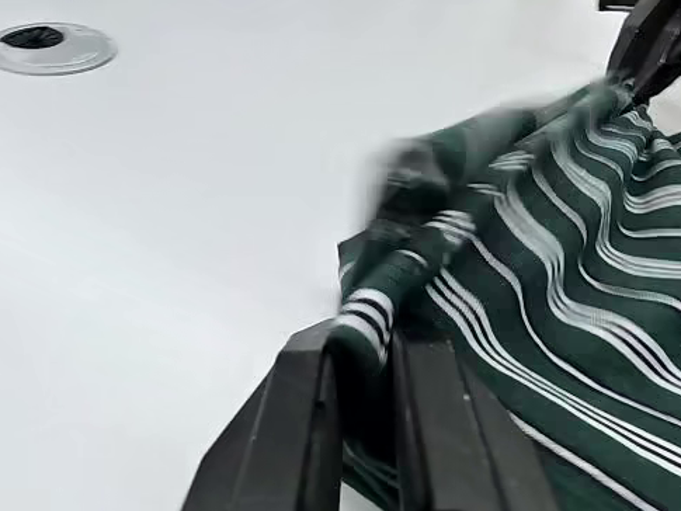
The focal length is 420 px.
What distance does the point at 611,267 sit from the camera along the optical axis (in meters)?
0.166

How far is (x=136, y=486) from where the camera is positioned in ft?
0.366

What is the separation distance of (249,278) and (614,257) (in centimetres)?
14.5

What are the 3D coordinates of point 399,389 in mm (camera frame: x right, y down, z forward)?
(9, 21, 66)

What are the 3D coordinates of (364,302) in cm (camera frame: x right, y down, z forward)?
(0.5, 0.9, 8.2)

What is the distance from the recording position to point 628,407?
0.393 ft

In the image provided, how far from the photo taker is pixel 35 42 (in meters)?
0.284

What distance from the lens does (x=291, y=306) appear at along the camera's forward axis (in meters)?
0.160

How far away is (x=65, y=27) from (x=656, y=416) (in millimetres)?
383

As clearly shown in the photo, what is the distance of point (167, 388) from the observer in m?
0.137

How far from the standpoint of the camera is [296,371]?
0.220 ft

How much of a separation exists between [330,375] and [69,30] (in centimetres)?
33.5

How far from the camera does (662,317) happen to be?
14.8 centimetres

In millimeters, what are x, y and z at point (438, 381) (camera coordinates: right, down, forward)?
(15, 20, 65)

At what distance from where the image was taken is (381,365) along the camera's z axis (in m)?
0.073

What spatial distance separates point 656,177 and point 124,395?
253 mm
